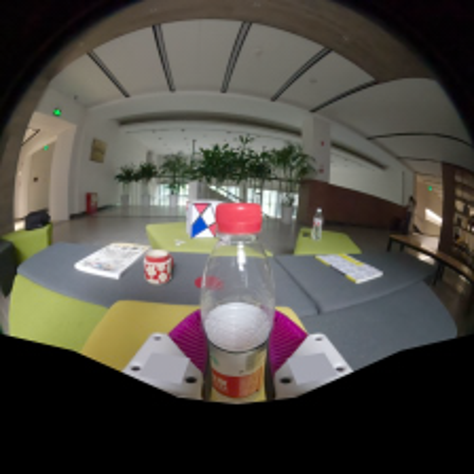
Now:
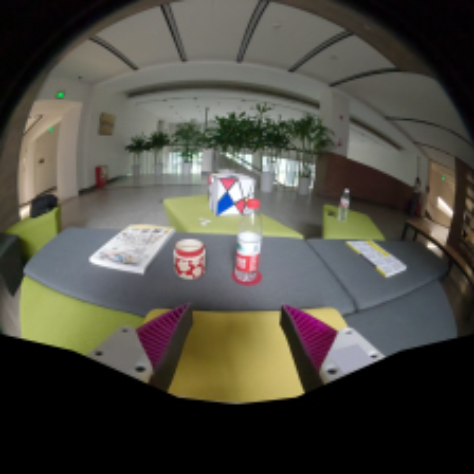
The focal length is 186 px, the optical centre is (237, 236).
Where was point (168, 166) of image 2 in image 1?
[155, 197]
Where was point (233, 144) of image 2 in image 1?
[217, 176]
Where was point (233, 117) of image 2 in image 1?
[217, 149]
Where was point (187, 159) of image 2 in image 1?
[174, 191]
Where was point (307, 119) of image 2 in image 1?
[289, 148]
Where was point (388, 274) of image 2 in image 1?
[359, 280]
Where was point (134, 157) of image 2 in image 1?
[123, 187]
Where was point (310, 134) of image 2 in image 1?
[291, 162]
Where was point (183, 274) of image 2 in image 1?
[150, 278]
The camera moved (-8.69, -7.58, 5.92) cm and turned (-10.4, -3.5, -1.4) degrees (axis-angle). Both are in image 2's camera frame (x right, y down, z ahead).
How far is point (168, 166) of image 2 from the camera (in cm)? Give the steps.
Match in image 1: (155, 197)
Lens distortion: too large to triangulate
Depth by eye ≈ 705.0 cm
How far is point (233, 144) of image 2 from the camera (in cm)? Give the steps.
Match in image 1: (217, 176)
Lens distortion: too large to triangulate
Depth by eye ≈ 340.3 cm
